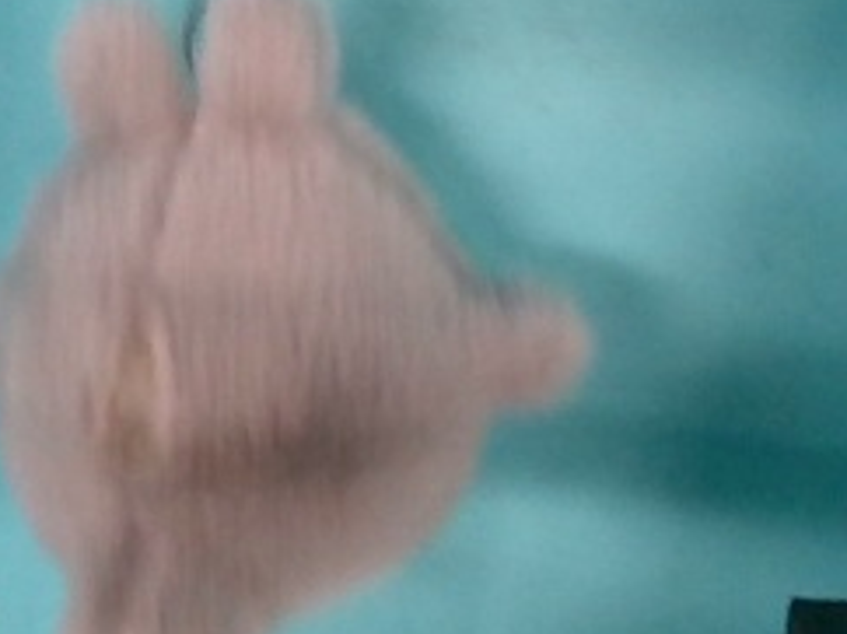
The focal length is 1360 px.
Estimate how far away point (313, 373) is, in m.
0.209
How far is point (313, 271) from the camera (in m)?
0.211
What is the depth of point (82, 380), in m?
0.210
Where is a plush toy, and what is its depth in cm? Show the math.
Pixel: (250, 355)
Edges: (30, 217), (381, 569)
Size in pixels = sqrt((381 - 30)^2 + (569 - 217)^2) = 497 px
Real size: about 8.1 cm
Depth = focal length * real size / size in pixels = 1360 * 8.1 / 497 = 22.2 cm
